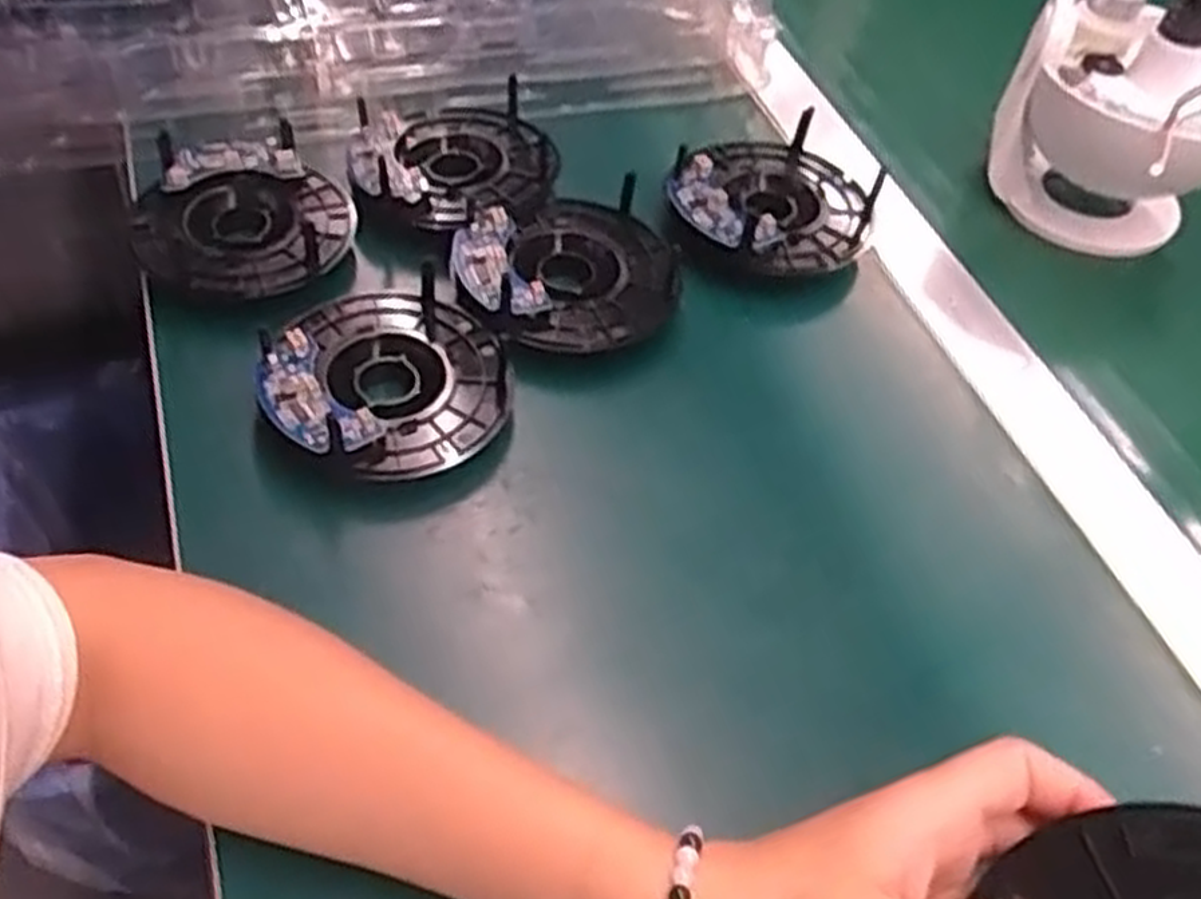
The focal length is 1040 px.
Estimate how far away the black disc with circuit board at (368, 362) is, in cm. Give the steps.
Endpoints: (254, 376), (511, 376)
Actual span ~ 10.6 cm
Span in the image = 511 - 254 = 257 px
Depth = focal length * actual span / span in the image = 1040 * 10.6 / 257 = 42.9 cm
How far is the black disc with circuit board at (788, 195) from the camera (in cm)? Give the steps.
Endpoints: (664, 186), (884, 186)
Actual span ~ 10.9 cm
Span in the image = 884 - 664 = 220 px
Depth = focal length * actual span / span in the image = 1040 * 10.9 / 220 = 51.5 cm
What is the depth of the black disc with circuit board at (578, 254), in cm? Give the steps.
Endpoints: (463, 304), (668, 241)
Actual span ~ 9.7 cm
Span in the image = sqrt((668 - 463)**2 + (304 - 241)**2) = 214 px
Depth = focal length * actual span / span in the image = 1040 * 9.7 / 214 = 47.1 cm
